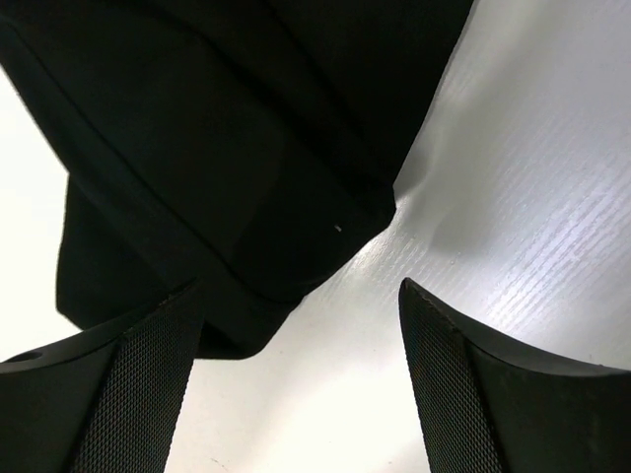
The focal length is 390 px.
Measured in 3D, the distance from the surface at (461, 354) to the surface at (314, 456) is 21.1 cm.
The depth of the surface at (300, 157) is 15.3 cm.
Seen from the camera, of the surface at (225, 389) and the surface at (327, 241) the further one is the surface at (225, 389).
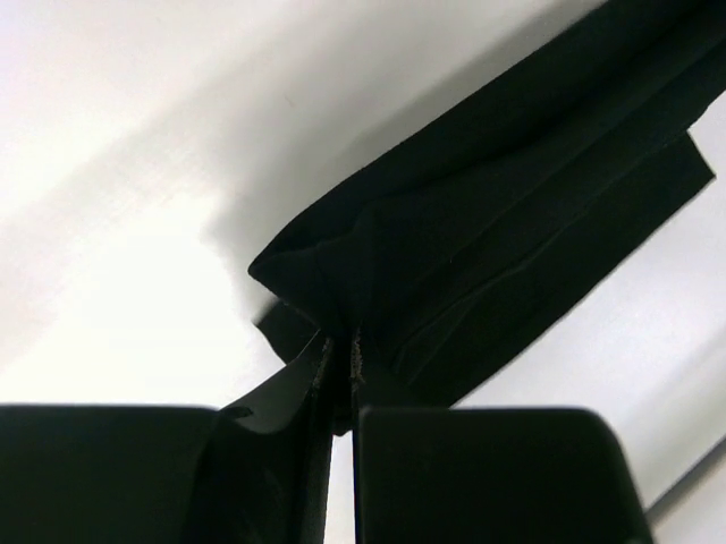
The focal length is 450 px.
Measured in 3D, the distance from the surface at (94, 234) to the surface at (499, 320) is 27.0 cm.
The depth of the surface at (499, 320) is 31.8 cm.
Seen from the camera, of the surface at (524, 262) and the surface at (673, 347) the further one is the surface at (673, 347).
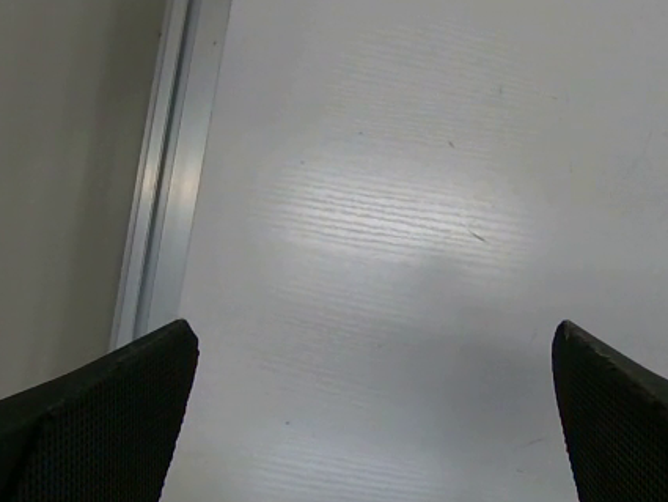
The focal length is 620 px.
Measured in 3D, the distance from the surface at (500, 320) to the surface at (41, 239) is 29.6 cm.
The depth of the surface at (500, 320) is 36.3 cm.
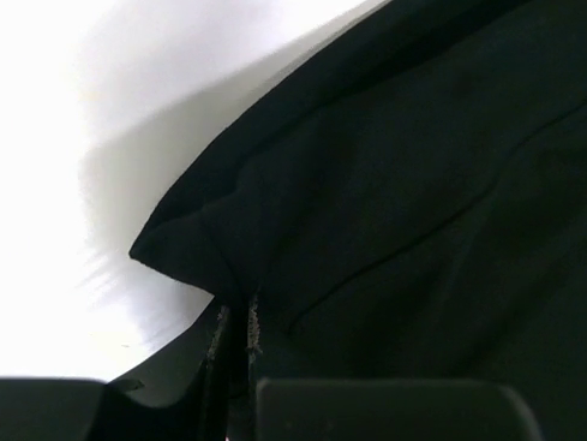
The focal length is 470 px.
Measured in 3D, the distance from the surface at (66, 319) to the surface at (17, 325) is 1.5 cm.
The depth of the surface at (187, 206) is 14.7 cm.
